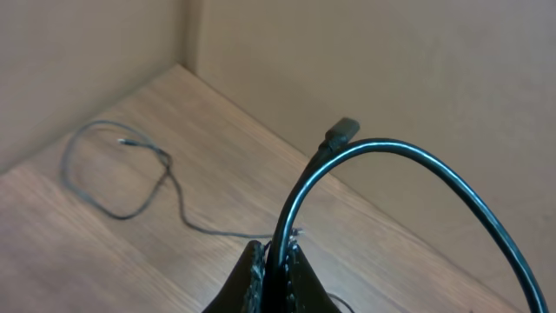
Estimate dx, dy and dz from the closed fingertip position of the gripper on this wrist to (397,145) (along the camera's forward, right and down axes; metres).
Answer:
(0.017, 0.048, -0.038)

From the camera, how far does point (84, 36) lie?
462mm

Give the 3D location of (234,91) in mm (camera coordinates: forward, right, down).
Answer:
(666, -105, -155)

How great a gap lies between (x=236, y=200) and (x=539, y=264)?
0.587 meters

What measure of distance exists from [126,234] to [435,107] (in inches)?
21.79

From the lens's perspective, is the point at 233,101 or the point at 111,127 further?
the point at 233,101

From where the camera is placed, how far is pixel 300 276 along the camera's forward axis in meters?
0.068

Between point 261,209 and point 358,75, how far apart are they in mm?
315

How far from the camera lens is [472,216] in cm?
53.4

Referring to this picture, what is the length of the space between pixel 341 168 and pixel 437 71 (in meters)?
0.286

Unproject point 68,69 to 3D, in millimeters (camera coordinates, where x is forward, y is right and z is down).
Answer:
(473, -356, -148)

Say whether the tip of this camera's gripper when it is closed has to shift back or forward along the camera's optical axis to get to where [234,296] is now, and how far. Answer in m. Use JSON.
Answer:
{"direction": "back", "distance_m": 0.035}

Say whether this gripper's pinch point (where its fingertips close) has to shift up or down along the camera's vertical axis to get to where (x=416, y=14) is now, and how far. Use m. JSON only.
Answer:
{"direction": "up", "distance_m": 0.228}

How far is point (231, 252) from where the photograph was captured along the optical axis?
51.7 cm

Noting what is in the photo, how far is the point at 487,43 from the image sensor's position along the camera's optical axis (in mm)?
359

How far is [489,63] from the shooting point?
14.61 inches

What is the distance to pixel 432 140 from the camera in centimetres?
48.2

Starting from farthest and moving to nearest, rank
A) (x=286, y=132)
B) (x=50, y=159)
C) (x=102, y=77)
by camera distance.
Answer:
(x=286, y=132)
(x=102, y=77)
(x=50, y=159)

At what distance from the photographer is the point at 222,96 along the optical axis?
69.4 cm

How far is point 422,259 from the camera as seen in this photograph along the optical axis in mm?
627

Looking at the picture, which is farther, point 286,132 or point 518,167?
point 286,132

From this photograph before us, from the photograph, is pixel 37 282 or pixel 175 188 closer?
pixel 37 282

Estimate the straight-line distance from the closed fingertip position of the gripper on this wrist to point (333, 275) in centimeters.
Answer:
50.8

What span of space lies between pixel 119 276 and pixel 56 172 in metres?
0.222

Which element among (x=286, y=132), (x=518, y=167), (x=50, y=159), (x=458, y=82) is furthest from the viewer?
(x=286, y=132)

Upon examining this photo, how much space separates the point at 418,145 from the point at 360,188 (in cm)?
18.1

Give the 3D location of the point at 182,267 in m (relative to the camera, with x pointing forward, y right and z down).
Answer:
(0.481, -0.166, 0.189)
